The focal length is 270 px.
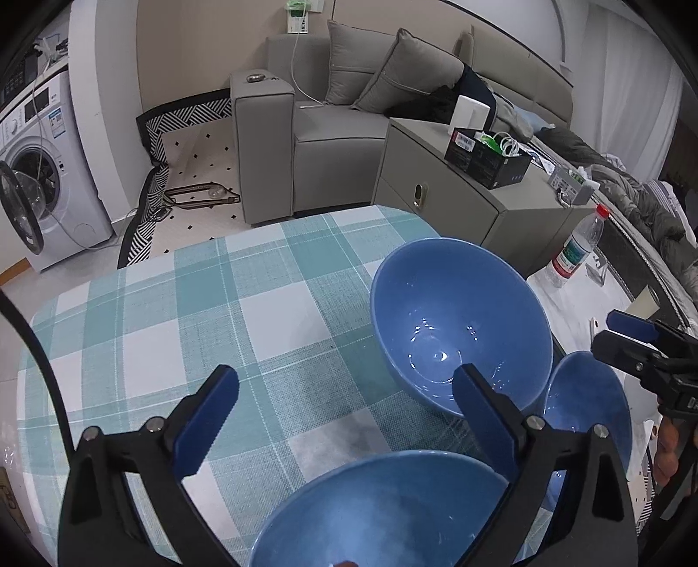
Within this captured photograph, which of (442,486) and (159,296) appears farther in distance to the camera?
(159,296)

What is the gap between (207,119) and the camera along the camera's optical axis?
110.3 cm

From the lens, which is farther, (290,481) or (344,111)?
(344,111)

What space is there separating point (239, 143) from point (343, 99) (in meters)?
0.671

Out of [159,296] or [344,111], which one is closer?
[159,296]

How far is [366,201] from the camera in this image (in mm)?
1065

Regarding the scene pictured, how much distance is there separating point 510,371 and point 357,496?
16.7cm

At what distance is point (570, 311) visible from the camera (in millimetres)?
451

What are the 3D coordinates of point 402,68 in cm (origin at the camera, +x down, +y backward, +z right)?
(-89.7, -79.2, 22.5)

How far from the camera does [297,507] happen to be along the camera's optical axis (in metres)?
0.106

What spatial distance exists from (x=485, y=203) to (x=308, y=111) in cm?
90.1

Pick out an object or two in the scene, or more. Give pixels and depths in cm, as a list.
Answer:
- sofa (331,127): 85.0 cm
- teal checked tablecloth (174,331): 23.7 cm

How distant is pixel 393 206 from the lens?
28.72 inches

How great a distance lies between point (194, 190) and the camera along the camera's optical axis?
3.632 feet

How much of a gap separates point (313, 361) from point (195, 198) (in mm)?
1187

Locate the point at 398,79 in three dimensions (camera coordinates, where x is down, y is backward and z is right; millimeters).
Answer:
(-873, -842, 212)

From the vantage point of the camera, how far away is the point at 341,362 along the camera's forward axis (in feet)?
0.806

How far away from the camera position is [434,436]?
209 mm
